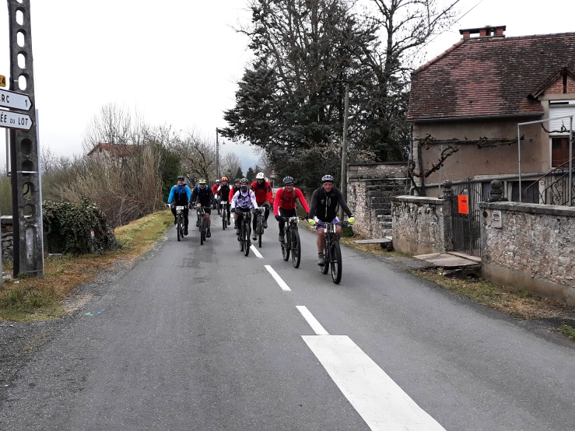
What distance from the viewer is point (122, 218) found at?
32097 mm

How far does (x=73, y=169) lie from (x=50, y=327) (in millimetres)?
28832

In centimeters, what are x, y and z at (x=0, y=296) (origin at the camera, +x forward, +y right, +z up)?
(790, -386, -109)

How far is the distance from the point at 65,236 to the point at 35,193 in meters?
3.38

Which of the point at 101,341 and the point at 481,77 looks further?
the point at 481,77

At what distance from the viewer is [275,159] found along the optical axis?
1440 inches

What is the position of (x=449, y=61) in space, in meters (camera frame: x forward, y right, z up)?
(27.38, 7.22, 6.88)

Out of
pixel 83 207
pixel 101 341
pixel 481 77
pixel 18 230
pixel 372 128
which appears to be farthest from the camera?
pixel 372 128

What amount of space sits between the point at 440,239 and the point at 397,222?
3403mm

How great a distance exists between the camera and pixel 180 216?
1809 centimetres

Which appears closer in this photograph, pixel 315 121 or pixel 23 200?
pixel 23 200

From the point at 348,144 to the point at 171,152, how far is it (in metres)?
15.2

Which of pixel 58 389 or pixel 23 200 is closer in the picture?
pixel 58 389

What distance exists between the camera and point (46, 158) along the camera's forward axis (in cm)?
3932

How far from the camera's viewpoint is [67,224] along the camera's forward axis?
13.1 m

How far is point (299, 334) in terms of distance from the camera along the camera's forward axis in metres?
6.32

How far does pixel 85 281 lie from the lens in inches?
393

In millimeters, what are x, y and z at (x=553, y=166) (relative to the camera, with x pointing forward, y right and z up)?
(23744, 10216, 1871)

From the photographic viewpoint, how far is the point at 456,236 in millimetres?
13310

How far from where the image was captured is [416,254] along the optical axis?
49.6ft

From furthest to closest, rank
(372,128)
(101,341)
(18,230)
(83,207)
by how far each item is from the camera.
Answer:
(372,128) > (83,207) > (18,230) > (101,341)

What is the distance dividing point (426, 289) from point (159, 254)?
725 cm

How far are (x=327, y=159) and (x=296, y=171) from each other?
7.08 ft
